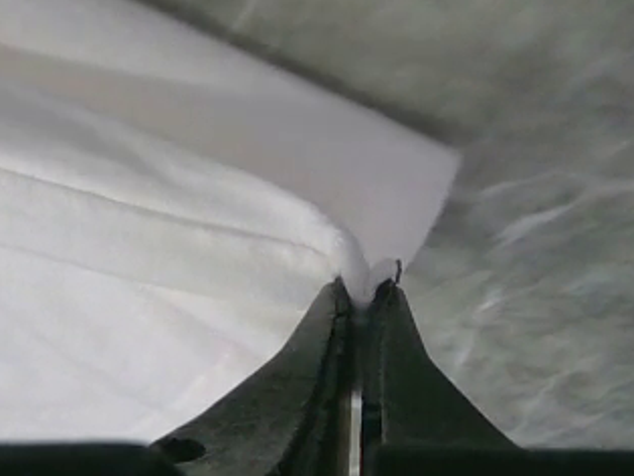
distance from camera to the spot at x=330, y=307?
approx. 5.1 in
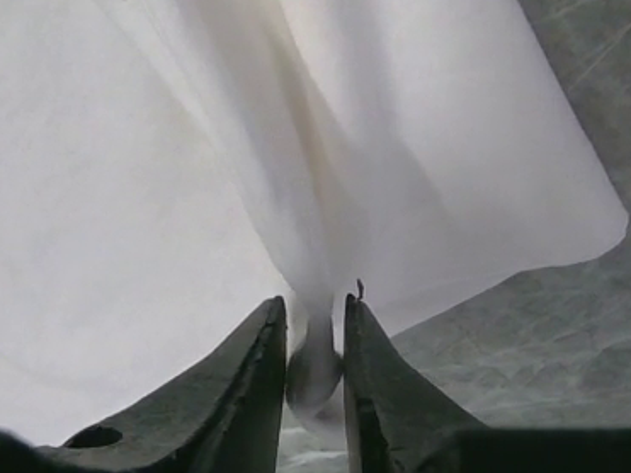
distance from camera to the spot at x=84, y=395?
approx. 8.7 in
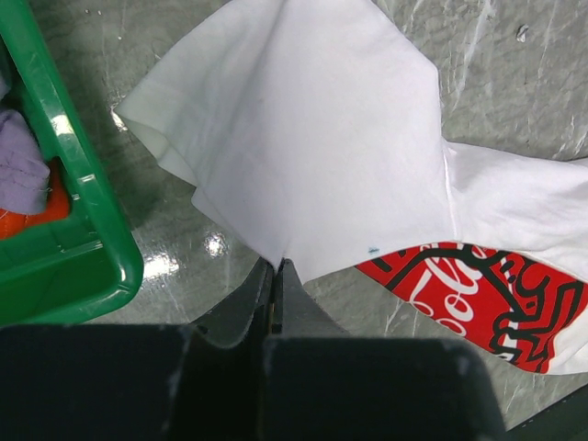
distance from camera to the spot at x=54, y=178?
approx. 7.2 in
